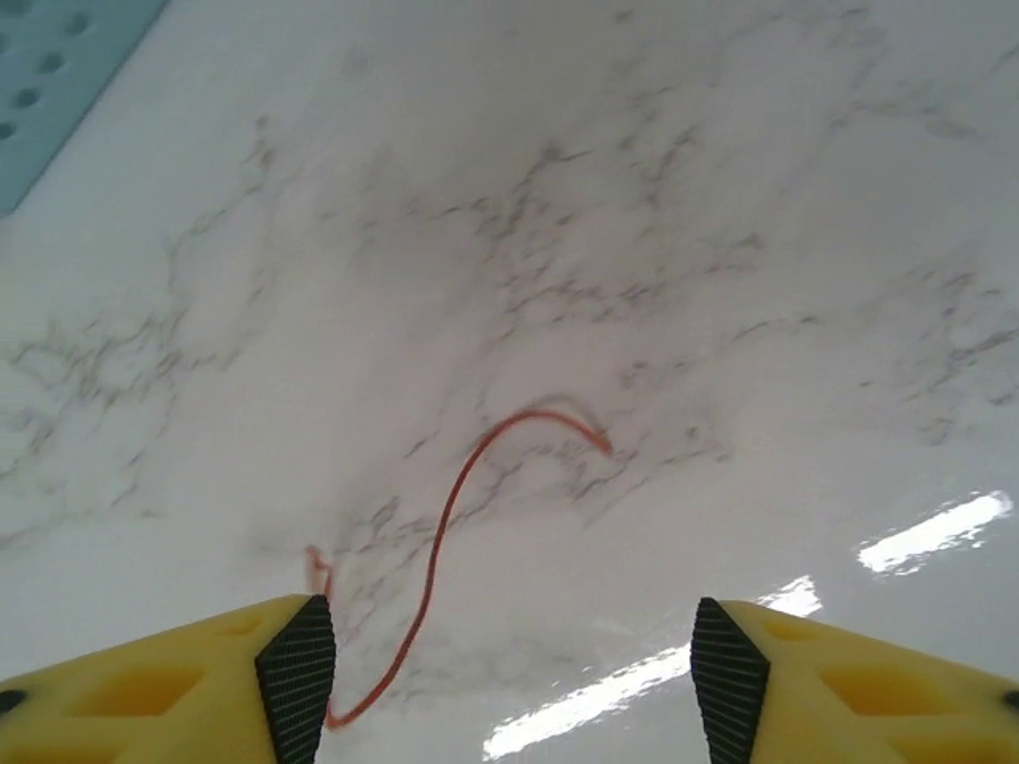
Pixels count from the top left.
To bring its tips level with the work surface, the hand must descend 8 centimetres.
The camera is 17 centimetres above the work surface.
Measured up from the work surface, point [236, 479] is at 0 centimetres.
